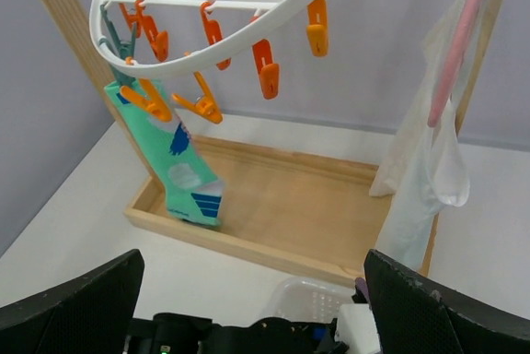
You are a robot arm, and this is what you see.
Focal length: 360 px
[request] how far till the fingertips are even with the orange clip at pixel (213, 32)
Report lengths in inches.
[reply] 10.4 in.
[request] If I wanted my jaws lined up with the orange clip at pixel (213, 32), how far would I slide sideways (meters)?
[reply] Left: 0.041 m.
